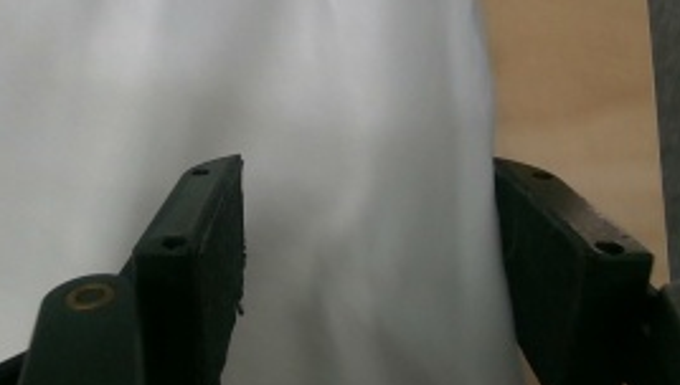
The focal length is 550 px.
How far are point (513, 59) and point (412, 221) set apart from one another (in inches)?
2.45

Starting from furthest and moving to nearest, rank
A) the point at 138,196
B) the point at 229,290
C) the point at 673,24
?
the point at 673,24 > the point at 138,196 > the point at 229,290

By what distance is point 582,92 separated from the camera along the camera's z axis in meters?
0.146

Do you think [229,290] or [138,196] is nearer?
[229,290]

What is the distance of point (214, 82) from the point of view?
0.456 ft

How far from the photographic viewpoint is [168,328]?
0.072 m

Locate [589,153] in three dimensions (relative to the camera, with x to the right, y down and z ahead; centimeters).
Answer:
(6.1, -1.0, 13.9)

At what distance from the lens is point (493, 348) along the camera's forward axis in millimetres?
101

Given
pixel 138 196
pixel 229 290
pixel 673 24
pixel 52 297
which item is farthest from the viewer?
pixel 673 24

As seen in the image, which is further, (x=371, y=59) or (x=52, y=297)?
(x=371, y=59)

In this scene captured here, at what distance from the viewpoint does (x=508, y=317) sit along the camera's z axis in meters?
0.099

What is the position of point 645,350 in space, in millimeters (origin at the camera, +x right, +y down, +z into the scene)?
(38, 20, 71)

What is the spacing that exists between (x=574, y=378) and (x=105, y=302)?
6.2cm

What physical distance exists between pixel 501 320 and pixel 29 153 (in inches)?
4.47

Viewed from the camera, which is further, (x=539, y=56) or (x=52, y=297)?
(x=539, y=56)

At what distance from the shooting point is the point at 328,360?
0.408 feet

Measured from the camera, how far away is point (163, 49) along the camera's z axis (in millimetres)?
140

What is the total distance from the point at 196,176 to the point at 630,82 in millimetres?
118

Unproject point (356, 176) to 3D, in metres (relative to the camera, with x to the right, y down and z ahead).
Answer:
(0.003, -0.004, 0.122)

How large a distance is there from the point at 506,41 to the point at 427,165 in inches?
2.15

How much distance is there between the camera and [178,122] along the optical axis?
13.5 centimetres

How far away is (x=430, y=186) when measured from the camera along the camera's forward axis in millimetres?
116
